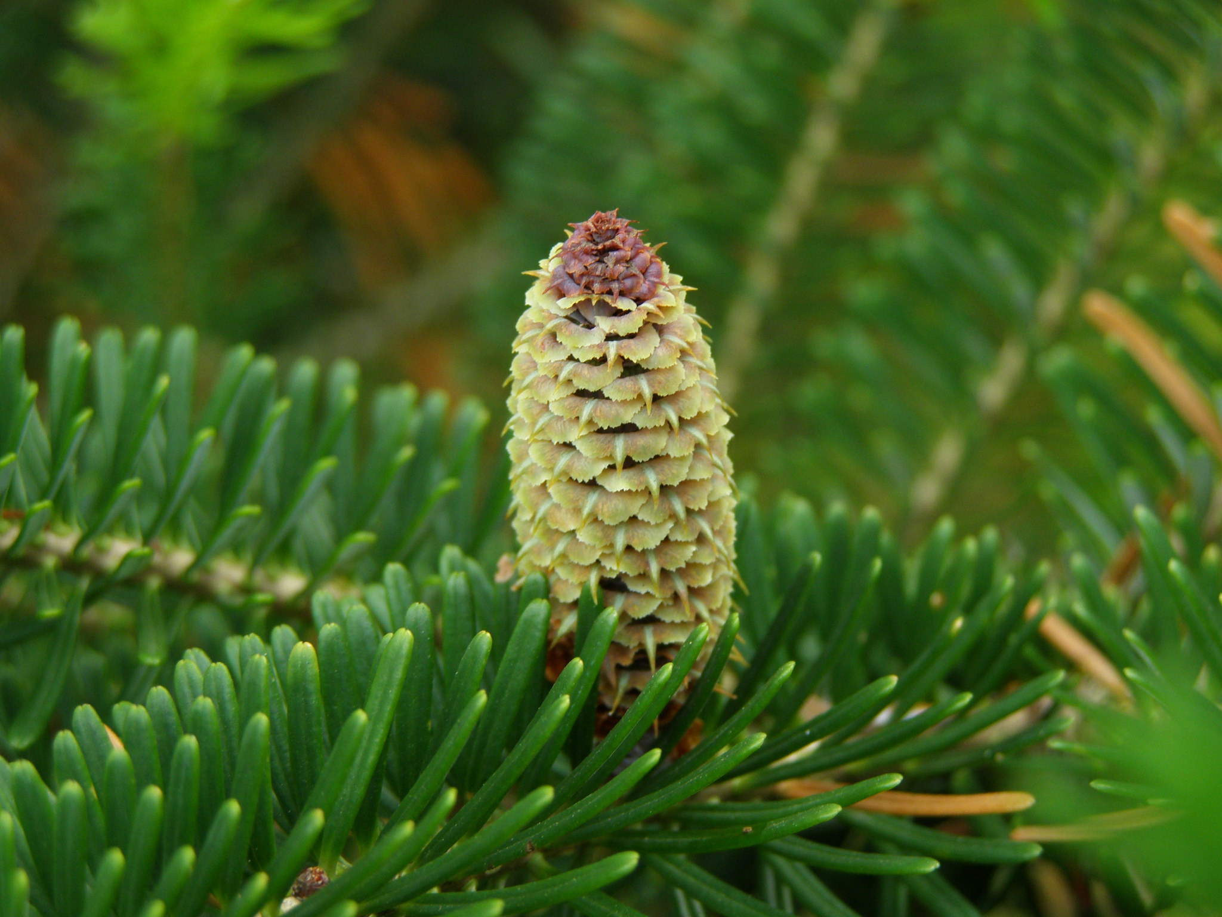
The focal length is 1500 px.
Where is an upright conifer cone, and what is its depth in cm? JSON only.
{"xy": [622, 450], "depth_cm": 15.8}
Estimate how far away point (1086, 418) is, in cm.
22.4
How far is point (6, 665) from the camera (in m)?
0.181
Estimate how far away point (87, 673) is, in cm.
18.2
